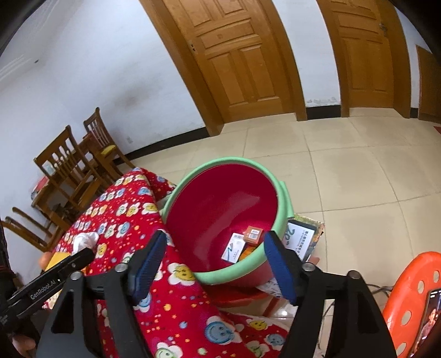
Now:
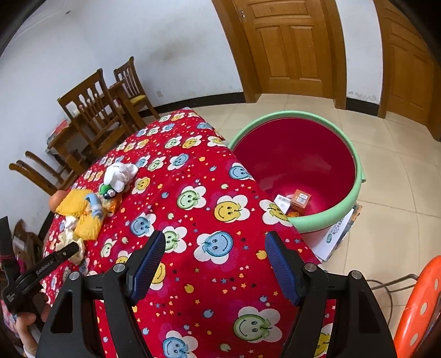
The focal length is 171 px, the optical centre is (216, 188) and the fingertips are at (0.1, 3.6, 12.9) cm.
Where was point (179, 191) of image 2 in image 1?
[122, 257]
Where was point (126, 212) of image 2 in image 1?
[93, 273]
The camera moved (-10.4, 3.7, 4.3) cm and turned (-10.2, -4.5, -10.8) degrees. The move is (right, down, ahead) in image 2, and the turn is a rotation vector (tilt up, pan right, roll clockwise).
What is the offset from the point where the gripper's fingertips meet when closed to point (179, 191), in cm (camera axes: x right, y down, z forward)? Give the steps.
Match in image 1: (122, 257)
Lens distortion: too large to triangulate
Depth by eye ≈ 22.3 cm
Right of the camera = (x - centre x) * depth / focal length = (179 - 216) * 22.3 / 171 = -4.8 cm
Down from the camera = (y - centre y) * depth / focal length = (191 - 188) * 22.3 / 171 = 0.4 cm
From the fingertips = (right, down, depth) - fingertips = (-4.8, 0.4, 22.3) - (0.1, 3.6, 12.9) = (-4.9, -3.2, 9.4) cm
Between the fingers? no
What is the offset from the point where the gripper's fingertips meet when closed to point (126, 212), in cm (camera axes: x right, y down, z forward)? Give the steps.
Match in image 1: (93, 273)
Lens distortion: too large to triangulate
Depth by eye ≈ 23.5 cm
Right of the camera ≈ -13.8 cm
Down from the camera ≈ 3.8 cm
From the fingertips = (right, down, depth) - fingertips = (-13.8, 3.8, 23.5) - (0.1, 3.6, 12.9) = (-13.9, 0.2, 10.6) cm
Between the fingers? no
